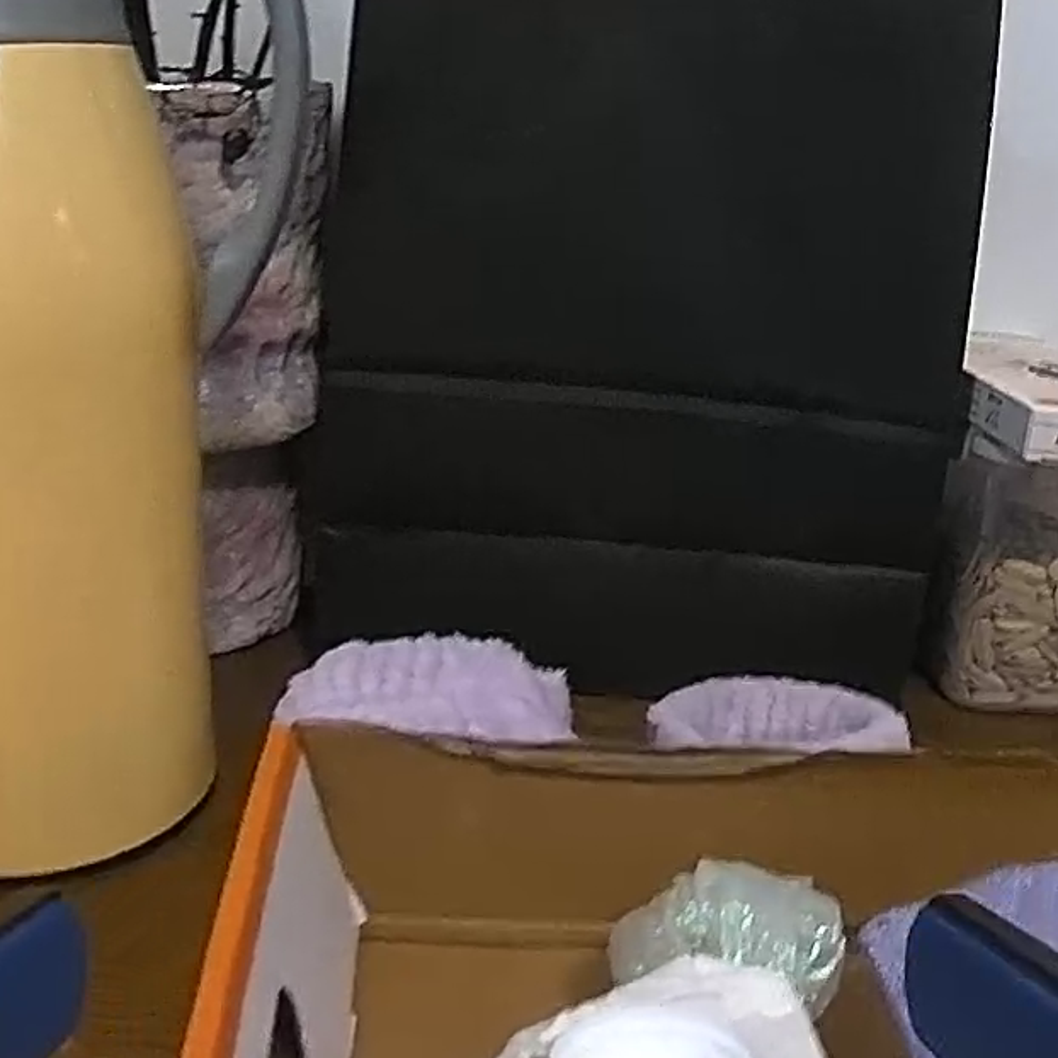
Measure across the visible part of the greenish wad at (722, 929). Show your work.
Physical size ~ 5.5 cm
Edge pixels: (627, 916), (846, 946)
Size in the image = sqrt((846 - 627)**2 + (946 - 916)**2) = 221 px
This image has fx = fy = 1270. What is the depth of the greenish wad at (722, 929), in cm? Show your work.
Depth = focal length * physical size / size in the image = 1270 * 5.5 / 221 = 31.6 cm
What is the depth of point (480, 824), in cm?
35.0
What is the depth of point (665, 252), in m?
0.474
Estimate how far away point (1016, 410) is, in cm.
45.2
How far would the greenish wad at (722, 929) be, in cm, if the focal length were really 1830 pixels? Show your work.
Depth = focal length * physical size / size in the image = 1830 * 5.5 / 221 = 45.5 cm
